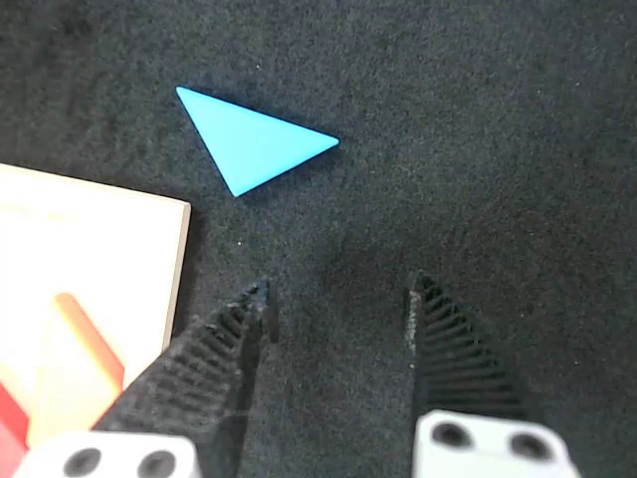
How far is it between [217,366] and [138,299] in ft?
0.181

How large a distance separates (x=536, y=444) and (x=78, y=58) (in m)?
0.148

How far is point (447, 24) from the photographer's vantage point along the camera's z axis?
13.4cm

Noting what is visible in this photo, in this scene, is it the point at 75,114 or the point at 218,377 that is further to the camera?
the point at 75,114

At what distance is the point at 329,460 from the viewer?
0.152 metres

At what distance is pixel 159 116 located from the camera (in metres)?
0.136

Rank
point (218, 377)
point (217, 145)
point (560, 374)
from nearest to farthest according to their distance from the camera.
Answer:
point (218, 377)
point (217, 145)
point (560, 374)

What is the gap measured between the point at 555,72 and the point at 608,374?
9.9 cm

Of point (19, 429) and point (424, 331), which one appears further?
point (19, 429)

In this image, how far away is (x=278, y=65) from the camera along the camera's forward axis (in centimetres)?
13.5

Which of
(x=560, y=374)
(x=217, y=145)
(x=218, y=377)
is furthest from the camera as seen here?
(x=560, y=374)

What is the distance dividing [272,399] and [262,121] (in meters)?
0.089

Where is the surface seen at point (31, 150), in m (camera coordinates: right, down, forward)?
(-0.084, -0.024, 0.136)

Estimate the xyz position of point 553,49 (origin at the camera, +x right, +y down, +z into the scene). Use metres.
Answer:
(0.072, -0.055, 0.136)

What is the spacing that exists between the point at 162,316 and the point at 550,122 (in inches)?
5.22

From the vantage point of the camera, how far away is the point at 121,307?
0.460 feet

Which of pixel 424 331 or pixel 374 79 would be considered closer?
pixel 424 331

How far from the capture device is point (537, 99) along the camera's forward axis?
13.8cm

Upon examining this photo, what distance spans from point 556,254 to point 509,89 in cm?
5.4

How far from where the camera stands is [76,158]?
0.449ft

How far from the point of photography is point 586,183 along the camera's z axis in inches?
5.57

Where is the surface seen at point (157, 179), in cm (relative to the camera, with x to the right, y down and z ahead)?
(-4.7, -1.6, 13.8)

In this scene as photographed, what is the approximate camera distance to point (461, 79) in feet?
0.448
